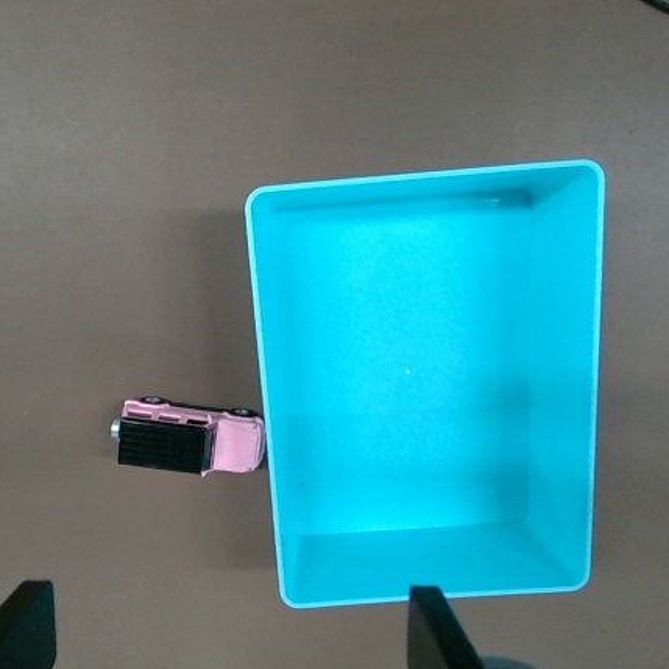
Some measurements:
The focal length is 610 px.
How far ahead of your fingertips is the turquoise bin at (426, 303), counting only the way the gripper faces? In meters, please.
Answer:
~0.369 meters
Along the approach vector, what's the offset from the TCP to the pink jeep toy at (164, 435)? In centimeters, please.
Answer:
~34.0 centimeters
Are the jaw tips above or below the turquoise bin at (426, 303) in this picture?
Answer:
below
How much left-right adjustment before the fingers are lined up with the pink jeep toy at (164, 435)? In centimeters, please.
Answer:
7.9 centimeters left
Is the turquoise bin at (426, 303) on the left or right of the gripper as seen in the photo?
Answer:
right
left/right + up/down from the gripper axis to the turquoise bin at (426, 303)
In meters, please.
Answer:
0.144 meters right; 0.081 meters up
